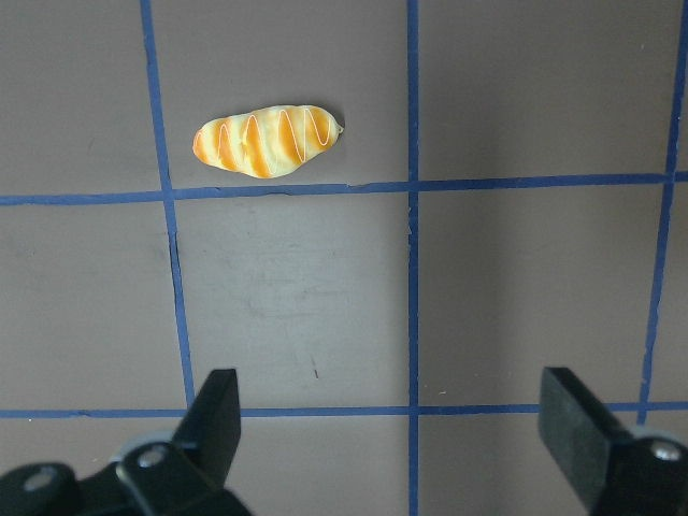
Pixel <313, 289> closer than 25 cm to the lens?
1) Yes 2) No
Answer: 2
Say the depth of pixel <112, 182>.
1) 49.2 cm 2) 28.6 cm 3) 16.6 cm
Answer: 1
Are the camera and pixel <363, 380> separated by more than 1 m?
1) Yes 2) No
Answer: 2
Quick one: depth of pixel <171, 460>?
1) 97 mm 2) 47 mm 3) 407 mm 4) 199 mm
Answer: 1
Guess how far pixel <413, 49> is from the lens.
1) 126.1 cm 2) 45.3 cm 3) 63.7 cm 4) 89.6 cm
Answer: 2
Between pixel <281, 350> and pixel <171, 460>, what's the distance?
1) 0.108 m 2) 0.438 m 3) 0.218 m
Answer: 2
